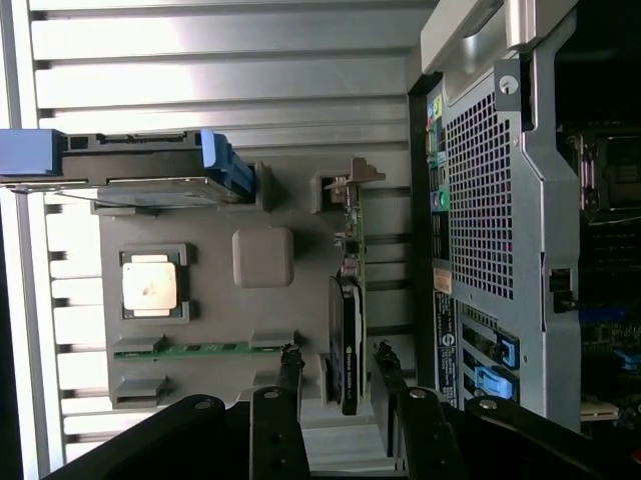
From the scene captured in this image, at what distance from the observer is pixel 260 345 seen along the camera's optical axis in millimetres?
312

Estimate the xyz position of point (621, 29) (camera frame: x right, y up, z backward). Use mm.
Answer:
(207, 148, -268)

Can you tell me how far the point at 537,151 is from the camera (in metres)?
0.184

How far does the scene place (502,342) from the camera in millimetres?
206

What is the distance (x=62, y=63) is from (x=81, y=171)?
220mm

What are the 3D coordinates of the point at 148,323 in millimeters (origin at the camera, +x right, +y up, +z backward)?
(-140, -65, -322)

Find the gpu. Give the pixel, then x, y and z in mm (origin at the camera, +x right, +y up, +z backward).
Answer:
(346, 335), at (17, -60, -259)

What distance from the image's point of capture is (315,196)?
30.0 centimetres

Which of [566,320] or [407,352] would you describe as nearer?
[566,320]

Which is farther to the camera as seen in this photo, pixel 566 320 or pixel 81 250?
pixel 81 250

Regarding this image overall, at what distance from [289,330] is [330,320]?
4.4 cm

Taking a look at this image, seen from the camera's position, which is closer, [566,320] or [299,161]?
[566,320]

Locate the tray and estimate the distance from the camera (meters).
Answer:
(199, 300), 0.331 meters

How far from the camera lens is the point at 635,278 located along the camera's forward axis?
0.328 metres

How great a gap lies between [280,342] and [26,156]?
0.681ft

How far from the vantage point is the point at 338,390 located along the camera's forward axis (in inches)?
11.18

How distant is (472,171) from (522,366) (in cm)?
11.7

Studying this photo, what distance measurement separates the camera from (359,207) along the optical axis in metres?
0.259

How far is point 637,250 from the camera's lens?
12.78 inches
